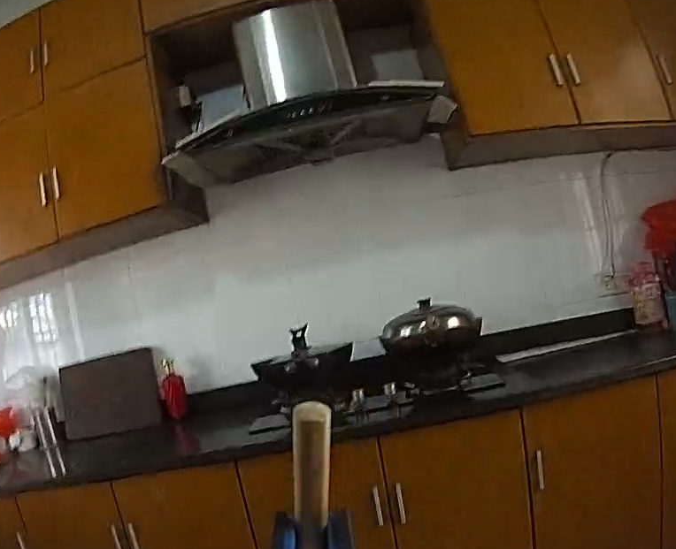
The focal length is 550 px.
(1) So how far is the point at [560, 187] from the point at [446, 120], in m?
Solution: approximately 0.509 m
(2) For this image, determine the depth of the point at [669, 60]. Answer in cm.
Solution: approximately 152.9 cm
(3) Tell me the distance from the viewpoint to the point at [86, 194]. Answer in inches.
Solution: approximately 63.0 in
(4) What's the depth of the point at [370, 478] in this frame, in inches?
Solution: approximately 51.0 in
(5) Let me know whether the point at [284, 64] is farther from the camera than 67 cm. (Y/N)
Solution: Y
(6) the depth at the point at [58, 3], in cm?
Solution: approximately 167.1 cm
